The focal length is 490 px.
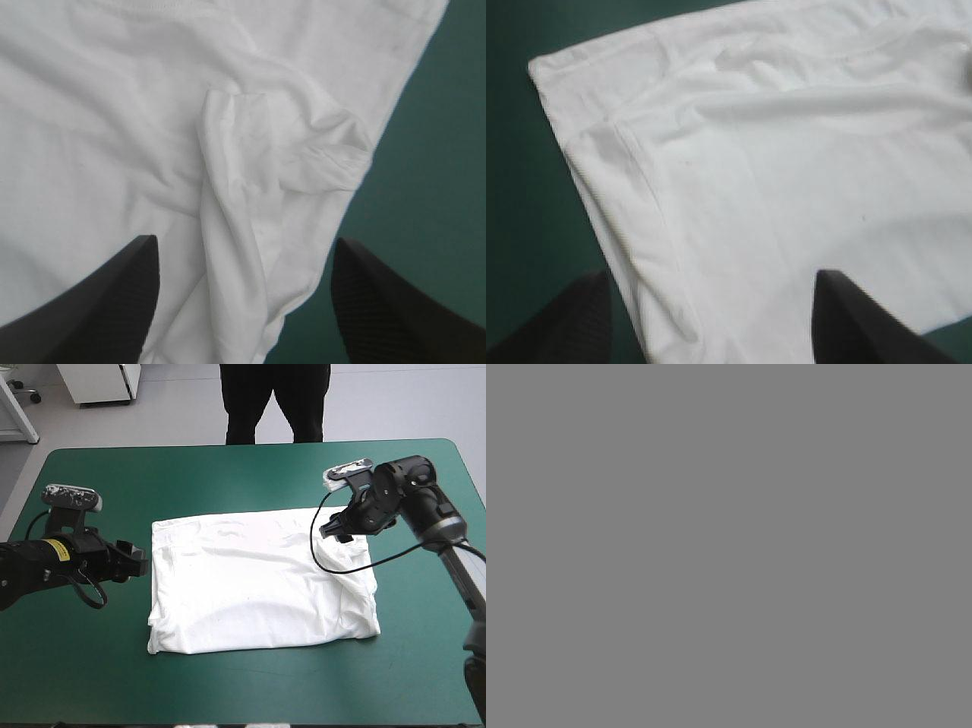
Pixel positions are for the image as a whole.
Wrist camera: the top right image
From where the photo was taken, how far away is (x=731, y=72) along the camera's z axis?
447 millimetres

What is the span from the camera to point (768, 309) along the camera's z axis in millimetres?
380

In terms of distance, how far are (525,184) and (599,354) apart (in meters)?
0.31

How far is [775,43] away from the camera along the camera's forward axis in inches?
18.23

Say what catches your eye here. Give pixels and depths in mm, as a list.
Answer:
- T-shirt [814, 181]: 423 mm

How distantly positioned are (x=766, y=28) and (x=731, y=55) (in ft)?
0.16

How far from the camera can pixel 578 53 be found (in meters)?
0.43

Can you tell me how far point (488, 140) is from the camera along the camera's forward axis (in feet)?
1.30

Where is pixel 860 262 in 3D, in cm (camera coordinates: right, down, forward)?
(10.8, 6.6, 40.6)

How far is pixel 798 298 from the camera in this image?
38.8 centimetres

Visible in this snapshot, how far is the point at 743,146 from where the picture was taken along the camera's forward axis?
1.391 feet

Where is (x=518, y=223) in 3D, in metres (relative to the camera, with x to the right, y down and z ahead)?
(-0.165, 0.032, 0.377)

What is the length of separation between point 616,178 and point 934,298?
274mm

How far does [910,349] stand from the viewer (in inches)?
3.27

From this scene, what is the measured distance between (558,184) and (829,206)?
22.6 centimetres
